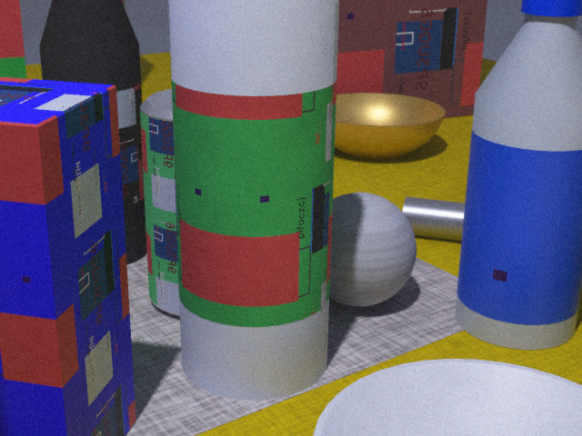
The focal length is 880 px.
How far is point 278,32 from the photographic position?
14.21 inches

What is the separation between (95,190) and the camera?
33.9cm

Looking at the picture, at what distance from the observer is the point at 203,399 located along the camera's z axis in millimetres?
424

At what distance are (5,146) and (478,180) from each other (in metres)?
0.255

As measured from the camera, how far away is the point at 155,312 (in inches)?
19.94

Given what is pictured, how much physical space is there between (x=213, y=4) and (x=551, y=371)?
25.4 cm

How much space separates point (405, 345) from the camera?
0.475m

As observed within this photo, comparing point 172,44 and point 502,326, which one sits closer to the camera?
point 172,44

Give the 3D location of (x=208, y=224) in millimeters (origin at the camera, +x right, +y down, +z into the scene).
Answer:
(-37, 3, 396)

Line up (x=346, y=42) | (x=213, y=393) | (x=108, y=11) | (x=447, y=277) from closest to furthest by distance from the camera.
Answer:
(x=213, y=393)
(x=108, y=11)
(x=447, y=277)
(x=346, y=42)

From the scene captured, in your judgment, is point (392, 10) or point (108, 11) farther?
point (392, 10)

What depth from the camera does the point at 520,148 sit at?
436mm

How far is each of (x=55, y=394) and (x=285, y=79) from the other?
0.516 ft

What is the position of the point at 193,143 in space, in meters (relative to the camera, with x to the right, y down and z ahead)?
(-0.043, -0.033, 0.387)

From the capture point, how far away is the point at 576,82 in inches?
16.90

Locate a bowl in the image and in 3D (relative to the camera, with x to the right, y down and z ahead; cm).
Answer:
(384, 114), at (9.1, -10.1, 85.4)

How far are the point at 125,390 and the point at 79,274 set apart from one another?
79 millimetres

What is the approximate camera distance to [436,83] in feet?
2.975
